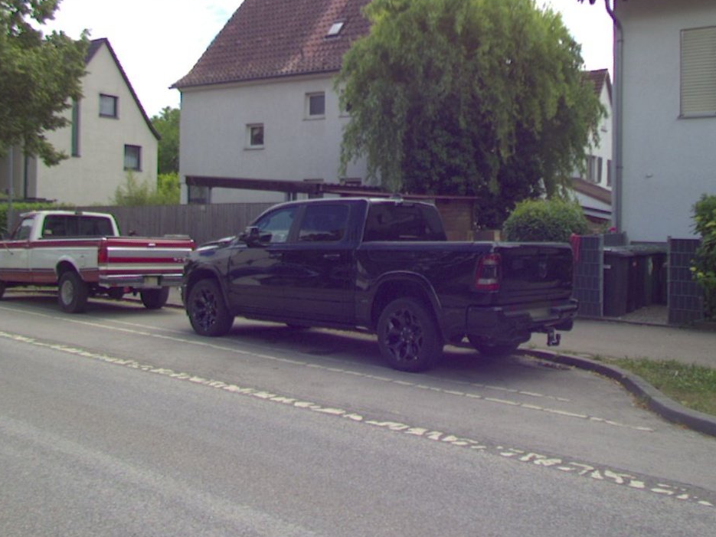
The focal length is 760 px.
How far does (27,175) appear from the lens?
38.0 metres

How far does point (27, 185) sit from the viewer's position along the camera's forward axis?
125 ft

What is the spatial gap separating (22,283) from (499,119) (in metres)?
10.8

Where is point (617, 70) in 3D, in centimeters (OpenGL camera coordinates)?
(511, 379, -1466)

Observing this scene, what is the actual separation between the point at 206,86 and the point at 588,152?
1353cm

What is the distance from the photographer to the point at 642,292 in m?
13.1

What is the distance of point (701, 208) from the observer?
11.4 metres

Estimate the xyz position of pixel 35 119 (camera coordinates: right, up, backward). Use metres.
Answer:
(-9.88, 4.43, -23.35)

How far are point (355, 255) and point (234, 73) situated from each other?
60.9ft

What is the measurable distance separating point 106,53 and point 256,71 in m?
19.2

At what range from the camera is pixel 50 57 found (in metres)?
19.3

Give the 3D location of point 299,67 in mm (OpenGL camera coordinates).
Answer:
(-1870, 6301, -24233)

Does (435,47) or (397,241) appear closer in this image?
(397,241)

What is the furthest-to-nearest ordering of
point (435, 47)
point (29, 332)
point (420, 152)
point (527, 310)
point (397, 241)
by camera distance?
point (420, 152) > point (435, 47) > point (29, 332) > point (397, 241) > point (527, 310)

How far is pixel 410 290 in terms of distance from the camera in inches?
348

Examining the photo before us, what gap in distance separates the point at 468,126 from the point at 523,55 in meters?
2.02

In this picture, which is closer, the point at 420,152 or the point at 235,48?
the point at 420,152

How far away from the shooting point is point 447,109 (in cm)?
1769

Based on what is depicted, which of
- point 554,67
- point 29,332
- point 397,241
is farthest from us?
point 554,67

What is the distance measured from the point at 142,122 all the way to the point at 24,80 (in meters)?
24.2

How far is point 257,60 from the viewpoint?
26.2 m

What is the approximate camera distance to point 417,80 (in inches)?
656

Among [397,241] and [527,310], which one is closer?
[527,310]
